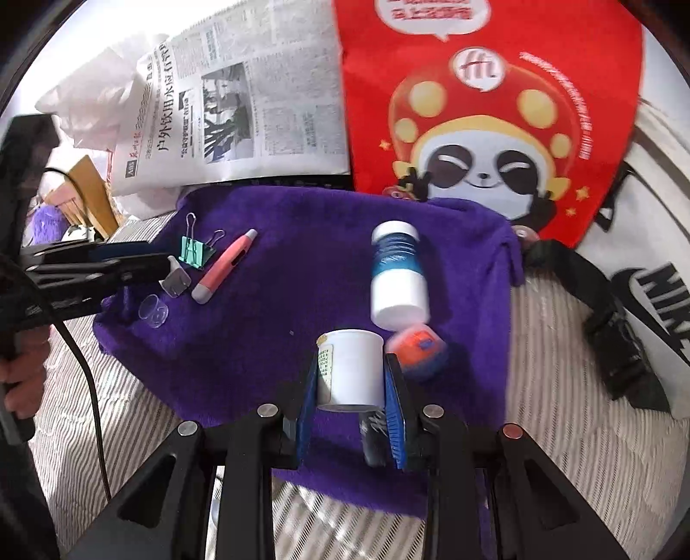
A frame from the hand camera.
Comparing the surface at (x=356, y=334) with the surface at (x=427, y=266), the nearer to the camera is the surface at (x=356, y=334).
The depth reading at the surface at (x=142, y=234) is 305 mm.
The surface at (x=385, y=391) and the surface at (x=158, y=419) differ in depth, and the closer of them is the surface at (x=385, y=391).
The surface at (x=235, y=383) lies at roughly 166 mm from the camera.
